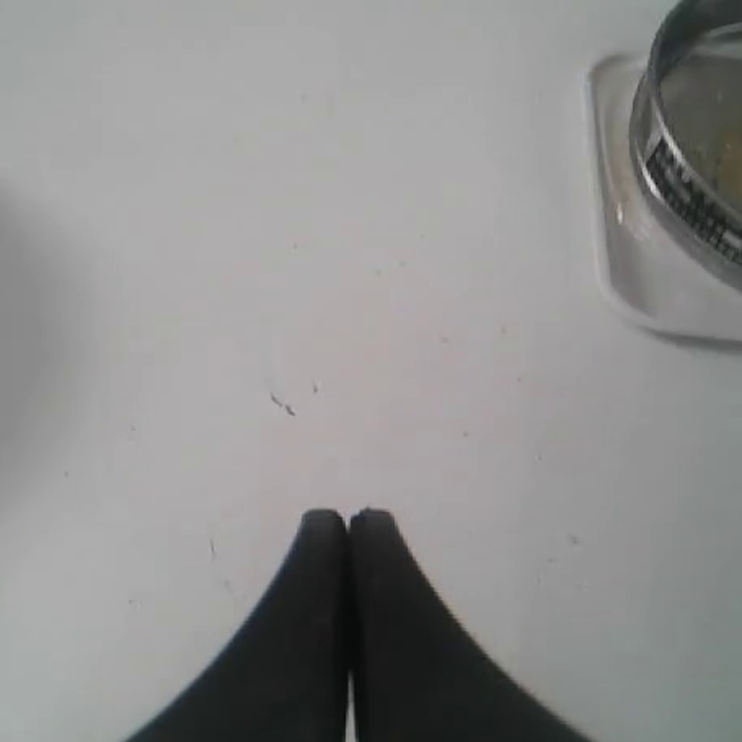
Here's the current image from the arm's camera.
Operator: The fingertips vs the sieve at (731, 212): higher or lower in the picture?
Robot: The fingertips are lower in the picture.
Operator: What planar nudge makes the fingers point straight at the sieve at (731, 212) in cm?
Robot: Translate 17.7 cm right and 0.4 cm up.
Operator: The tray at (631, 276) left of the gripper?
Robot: nope
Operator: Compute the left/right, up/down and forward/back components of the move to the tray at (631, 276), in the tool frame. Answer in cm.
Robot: Move 14.6 cm right, 3.3 cm down and 28.9 cm forward.
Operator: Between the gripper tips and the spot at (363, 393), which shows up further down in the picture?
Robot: The gripper tips are further down in the picture.
